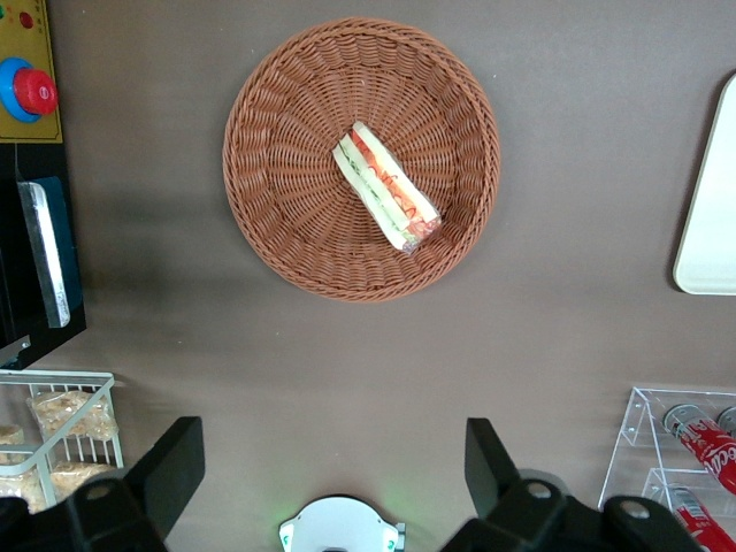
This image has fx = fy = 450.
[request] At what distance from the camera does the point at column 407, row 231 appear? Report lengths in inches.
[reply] Approx. 16.6 inches.
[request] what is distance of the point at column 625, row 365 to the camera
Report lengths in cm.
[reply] Approx. 60.6 centimetres.
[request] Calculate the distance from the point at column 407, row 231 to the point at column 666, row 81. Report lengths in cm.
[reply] Approx. 34.4 centimetres.
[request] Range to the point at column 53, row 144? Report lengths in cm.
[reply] Approx. 48.6 centimetres.
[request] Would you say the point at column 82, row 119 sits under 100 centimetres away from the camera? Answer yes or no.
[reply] Yes.
